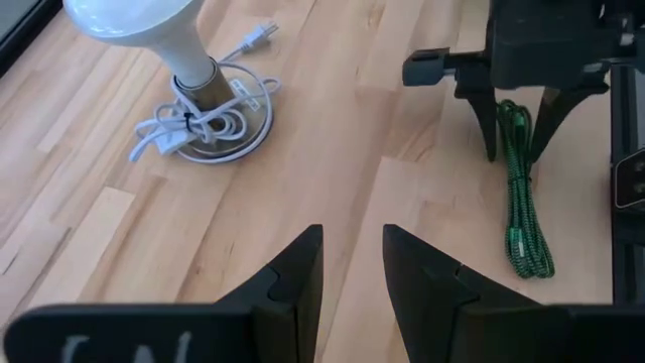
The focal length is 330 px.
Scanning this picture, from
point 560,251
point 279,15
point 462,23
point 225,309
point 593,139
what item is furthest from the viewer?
point 279,15

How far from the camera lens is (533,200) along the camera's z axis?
28.0 centimetres

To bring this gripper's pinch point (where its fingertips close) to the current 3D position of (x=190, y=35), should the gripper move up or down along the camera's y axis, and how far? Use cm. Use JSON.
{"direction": "up", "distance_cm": 12.0}

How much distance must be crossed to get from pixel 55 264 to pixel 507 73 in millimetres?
410

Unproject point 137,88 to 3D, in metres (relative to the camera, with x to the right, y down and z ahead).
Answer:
(-0.227, -0.117, 0.392)

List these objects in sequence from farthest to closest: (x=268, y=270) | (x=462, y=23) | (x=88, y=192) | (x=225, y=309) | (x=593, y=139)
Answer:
(x=462, y=23) → (x=88, y=192) → (x=593, y=139) → (x=268, y=270) → (x=225, y=309)

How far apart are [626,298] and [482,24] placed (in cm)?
30.2

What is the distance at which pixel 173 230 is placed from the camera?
309 millimetres

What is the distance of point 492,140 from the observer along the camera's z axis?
287 mm

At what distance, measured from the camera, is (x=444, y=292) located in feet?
0.207

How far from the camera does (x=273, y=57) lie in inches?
15.17

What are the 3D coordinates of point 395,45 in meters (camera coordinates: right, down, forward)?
(0.081, -0.159, 0.372)

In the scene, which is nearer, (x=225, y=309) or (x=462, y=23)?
(x=225, y=309)

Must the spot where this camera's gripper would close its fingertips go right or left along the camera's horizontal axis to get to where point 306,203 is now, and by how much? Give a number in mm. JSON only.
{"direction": "left", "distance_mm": 27}

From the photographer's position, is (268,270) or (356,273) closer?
(268,270)

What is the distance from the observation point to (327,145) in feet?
1.072

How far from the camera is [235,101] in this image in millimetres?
284

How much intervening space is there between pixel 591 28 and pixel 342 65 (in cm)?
23.6

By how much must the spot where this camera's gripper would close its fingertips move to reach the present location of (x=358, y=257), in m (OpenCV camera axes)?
(0.018, 0.043, 0.169)

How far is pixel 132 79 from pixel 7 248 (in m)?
0.223

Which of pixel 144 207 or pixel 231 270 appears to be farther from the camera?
pixel 144 207

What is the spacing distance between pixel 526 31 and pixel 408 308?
0.181m

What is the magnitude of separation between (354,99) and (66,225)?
321 millimetres

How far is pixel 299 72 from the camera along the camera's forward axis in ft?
1.217

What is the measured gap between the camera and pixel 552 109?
0.812 ft

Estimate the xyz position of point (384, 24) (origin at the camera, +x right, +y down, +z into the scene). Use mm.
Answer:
(71, -192, 388)

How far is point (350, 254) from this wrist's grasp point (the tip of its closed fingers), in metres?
0.176
